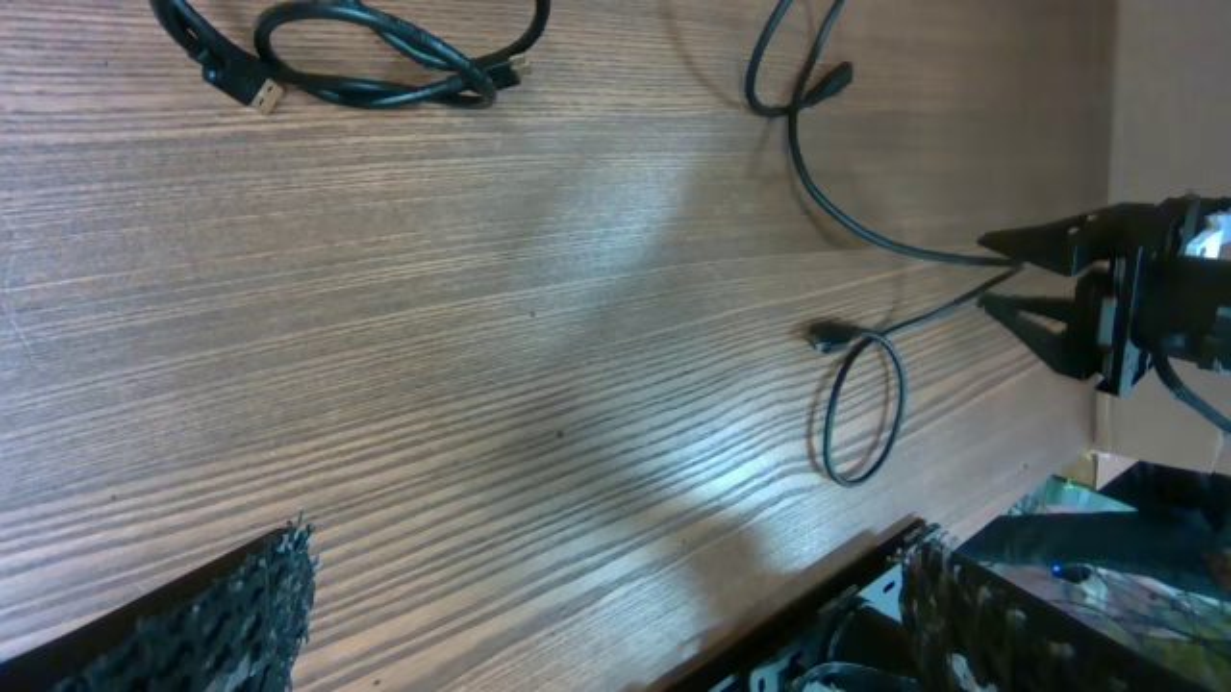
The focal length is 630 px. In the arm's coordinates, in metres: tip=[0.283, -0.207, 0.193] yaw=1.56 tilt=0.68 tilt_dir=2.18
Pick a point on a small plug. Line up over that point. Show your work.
Small plug: pixel (831, 333)
Going straight down, the gripper lands at: (349, 388)
Gap right in the picture ~ 0.327 m
Gap up in the picture ~ 0.016 m
Picture right, in the arm's axes = (cos(yaw), sin(yaw)) = (cos(1.56), sin(1.56)) = (0.011, 1.000)
Picture up, in the arm's axes = (-sin(yaw), cos(yaw)) = (-1.000, 0.011)
Move = gap right * picture right + gap up * picture up = 0.327 * (0.011, 1.000) + 0.016 * (-1.000, 0.011) = (-0.012, 0.327) m
New position = tip + move = (0.283, -0.207) + (-0.012, 0.327) = (0.271, 0.120) m
Distance to move = sqrt((-0.012)**2 + 0.327**2) = 0.327 m
Lined up already (within 0.02 m)? 0.327 >= 0.02, so no
